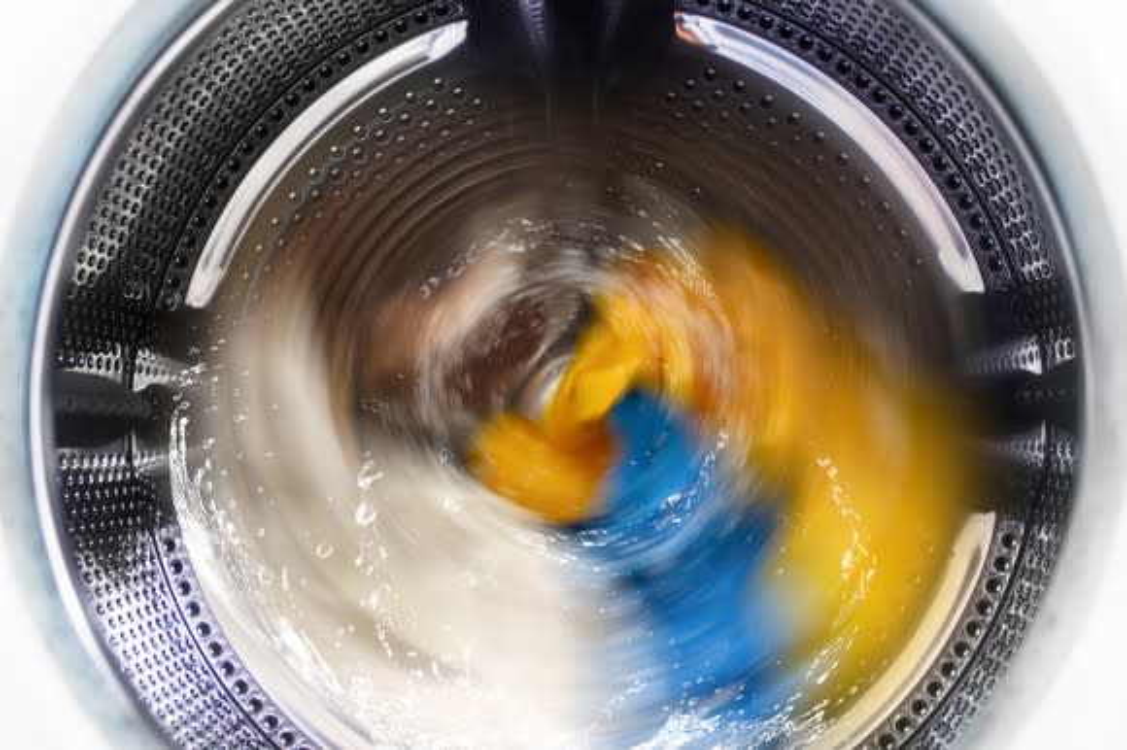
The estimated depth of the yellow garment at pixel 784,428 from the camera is 79.6 cm.
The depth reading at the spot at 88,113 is 66.0 cm.
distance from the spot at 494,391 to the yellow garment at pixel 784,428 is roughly 14.1 cm
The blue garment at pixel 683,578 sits 79.4 cm from the camera.
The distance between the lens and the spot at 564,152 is 80.2 cm.
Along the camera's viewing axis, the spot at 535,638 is 79.5 cm out.
